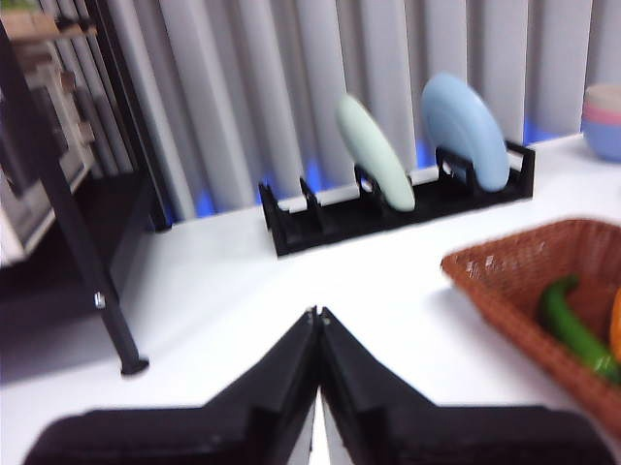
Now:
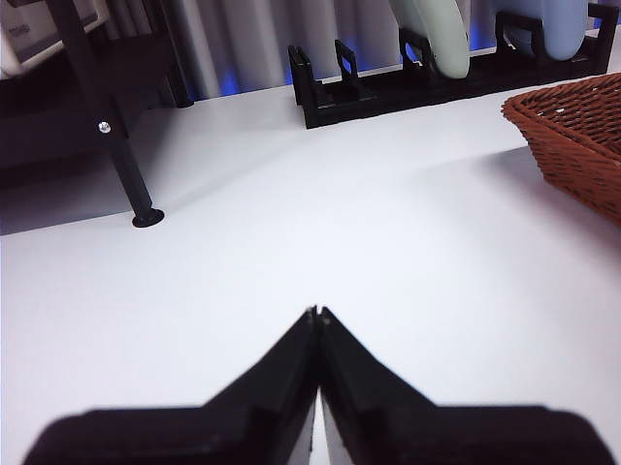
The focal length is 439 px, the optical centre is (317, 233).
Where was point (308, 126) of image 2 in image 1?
[278, 253]
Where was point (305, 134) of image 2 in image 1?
[276, 261]
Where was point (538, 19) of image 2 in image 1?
[469, 161]
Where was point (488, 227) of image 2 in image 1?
[437, 372]
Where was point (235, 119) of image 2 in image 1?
[211, 246]
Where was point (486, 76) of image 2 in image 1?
[431, 203]
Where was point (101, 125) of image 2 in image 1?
[96, 300]
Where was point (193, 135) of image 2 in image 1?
[173, 265]
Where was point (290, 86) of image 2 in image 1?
[260, 209]
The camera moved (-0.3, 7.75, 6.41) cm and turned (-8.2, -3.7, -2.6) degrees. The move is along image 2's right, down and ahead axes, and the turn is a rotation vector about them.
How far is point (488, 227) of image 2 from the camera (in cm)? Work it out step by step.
Same point in image 1: (437, 372)
Lens distortion: small
Corrected for the turn = (437, 372) rotated by (8.2, 3.7, 2.6) degrees = (458, 313)
Parallax in y = 313 - 227 = 86 px
Pixels from centre = 313 - 233 = 80 px
Depth = (focal length * move down - pixels from centre * move ahead) / parallax = (439 * 7.75 - 80 * 6.41) / 86 = (3402.25 - 512.8) / 86 = 2889.45 / 86 = 33.6 cm
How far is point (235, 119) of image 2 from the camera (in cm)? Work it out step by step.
Same point in image 1: (211, 246)
Lens distortion: small
Corrected for the turn = (211, 246) rotated by (8.2, 3.7, 2.6) degrees = (241, 179)
Parallax in y = 179 - 119 = 60 px
Pixels from centre = 179 - 233 = -54 px
Depth = (focal length * move down - pixels from centre * move ahead) / parallax = (439 * 7.75 - (-54) * 6.41) / 60 = (3402.25 - (-346.14)) / 60 = 3748.39 / 60 = 62.5 cm
